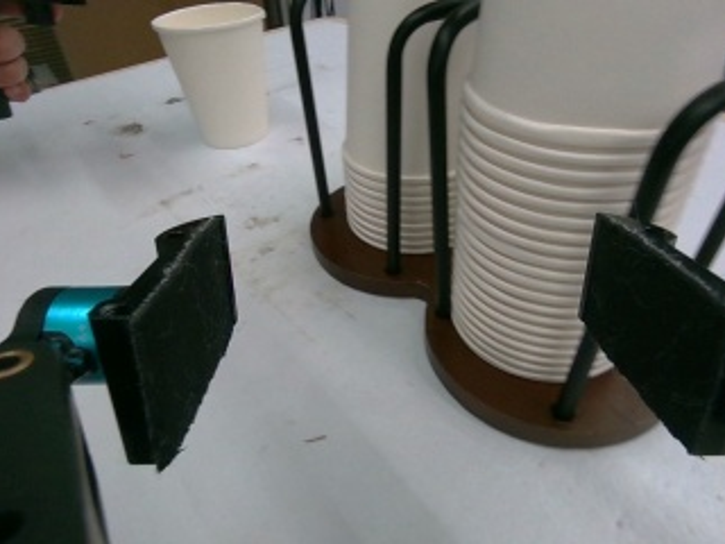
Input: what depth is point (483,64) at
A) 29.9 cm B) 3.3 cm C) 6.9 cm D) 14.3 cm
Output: D
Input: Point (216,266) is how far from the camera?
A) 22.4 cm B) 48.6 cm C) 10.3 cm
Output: C
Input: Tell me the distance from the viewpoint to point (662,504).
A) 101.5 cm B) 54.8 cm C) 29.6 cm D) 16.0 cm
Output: D
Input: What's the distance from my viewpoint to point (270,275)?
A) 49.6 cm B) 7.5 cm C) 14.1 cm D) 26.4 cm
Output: D
